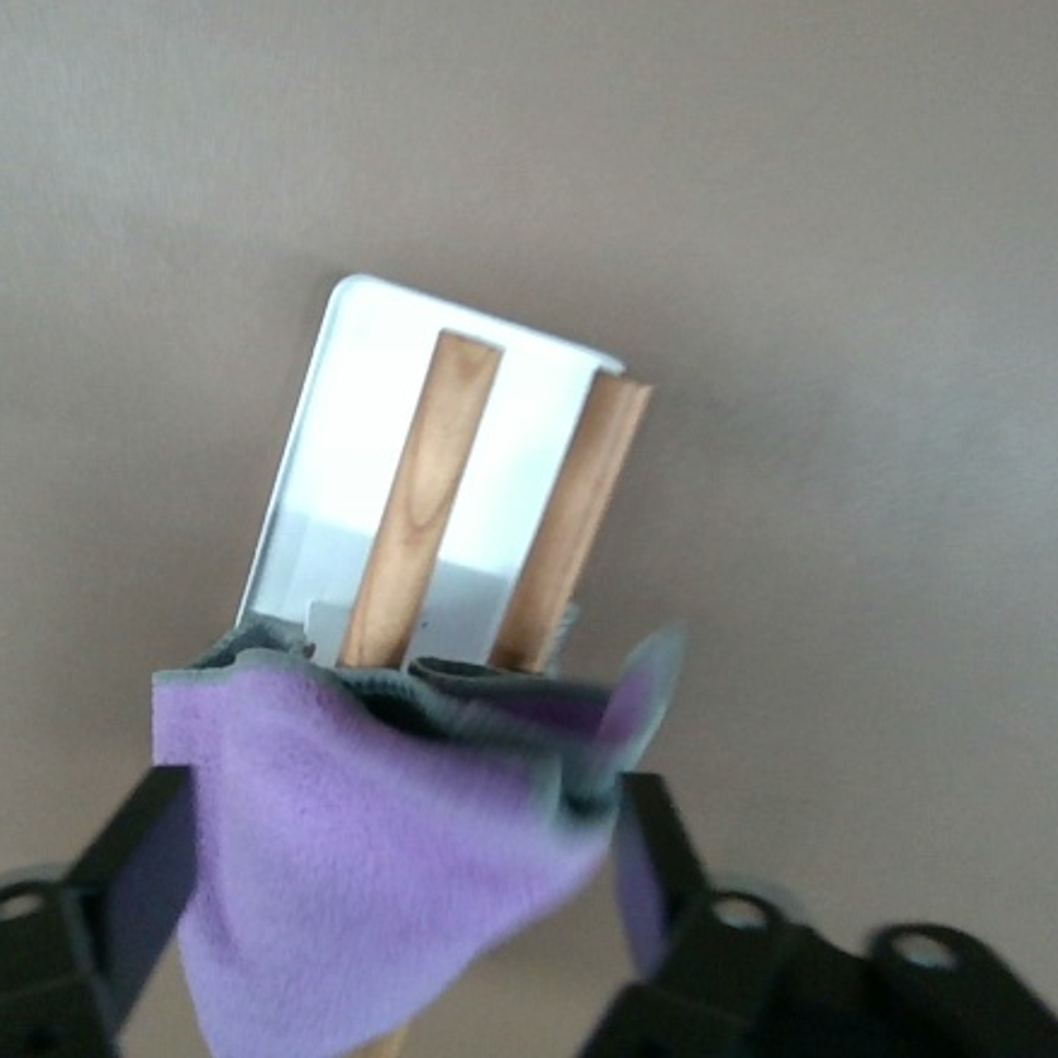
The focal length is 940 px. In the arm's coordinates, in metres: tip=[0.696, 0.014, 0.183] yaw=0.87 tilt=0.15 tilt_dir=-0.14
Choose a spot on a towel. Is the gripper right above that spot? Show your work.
Towel: pixel (374, 868)
Going straight down, the gripper lands at: (403, 752)
Gap right in the picture ≈ -0.007 m
Gap up in the picture ≈ -0.028 m
Picture right, in the arm's axes = (cos(yaw), sin(yaw)) = (cos(0.87), sin(0.87)) = (0.645, 0.764)
Picture up, in the arm's axes = (-sin(yaw), cos(yaw)) = (-0.764, 0.645)
Move = gap right · picture right + gap up · picture up = -0.007 · (0.645, 0.764) + (-0.028) · (-0.764, 0.645) = (0.017, -0.023) m
Target = tip + move = (0.696, 0.014) + (0.017, -0.023) = (0.713, -0.009) m
Distance to move = √(0.017² + (-0.023)²) = 0.029 m
Lined up (within 0.02 m)? 0.029 ≥ 0.02, so no
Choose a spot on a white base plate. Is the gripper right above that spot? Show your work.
White base plate: pixel (341, 418)
Going straight down, the gripper lands at: (403, 752)
Gap right in the picture ≈ -0.018 m
Gap up in the picture ≈ 0.052 m
Picture right, in the arm's axes = (cos(yaw), sin(yaw)) = (cos(0.87), sin(0.87)) = (0.645, 0.764)
Picture up, in the arm's axes = (-sin(yaw), cos(yaw)) = (-0.764, 0.645)
Move = gap right · picture right + gap up · picture up = -0.018 · (0.645, 0.764) + 0.052 · (-0.764, 0.645) = (-0.051, 0.020) m
Target = tip + move = (0.696, 0.014) + (-0.051, 0.020) = (0.645, 0.034) m
Distance to move = √((-0.051)² + 0.020²) = 0.055 m
Lined up (within 0.02 m)? 0.055 ≥ 0.02, so no
